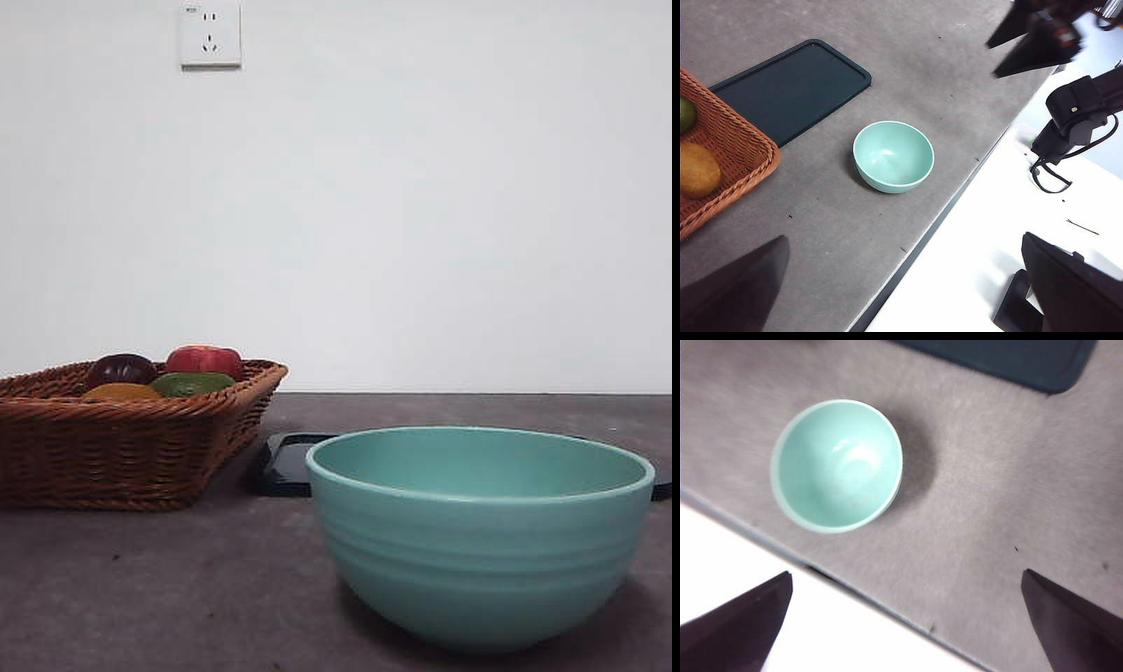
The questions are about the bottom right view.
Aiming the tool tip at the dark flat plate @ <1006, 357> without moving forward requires 9.7 centimetres to the right and 9.6 centimetres up.
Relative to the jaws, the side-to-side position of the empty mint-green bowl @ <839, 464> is 7.2 centimetres to the left.
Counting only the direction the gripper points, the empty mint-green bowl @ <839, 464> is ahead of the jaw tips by 21.9 centimetres.
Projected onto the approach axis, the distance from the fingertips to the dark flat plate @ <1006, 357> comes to 23.6 centimetres.
